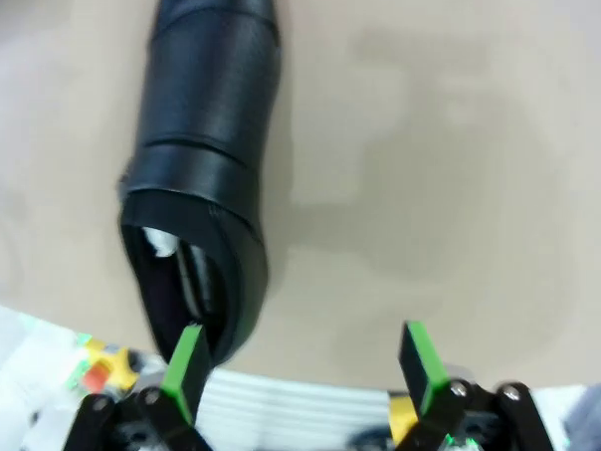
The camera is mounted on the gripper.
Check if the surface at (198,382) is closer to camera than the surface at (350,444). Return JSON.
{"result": true}
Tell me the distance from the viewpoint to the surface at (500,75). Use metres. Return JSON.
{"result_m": 0.185}
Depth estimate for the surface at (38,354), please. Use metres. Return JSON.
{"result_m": 0.486}
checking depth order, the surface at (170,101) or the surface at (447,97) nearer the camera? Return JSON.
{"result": "surface at (170,101)"}
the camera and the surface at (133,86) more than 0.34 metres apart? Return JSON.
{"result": false}
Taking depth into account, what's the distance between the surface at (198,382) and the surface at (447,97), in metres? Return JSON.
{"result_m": 0.200}
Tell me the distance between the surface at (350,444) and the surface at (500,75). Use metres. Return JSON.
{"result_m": 0.601}
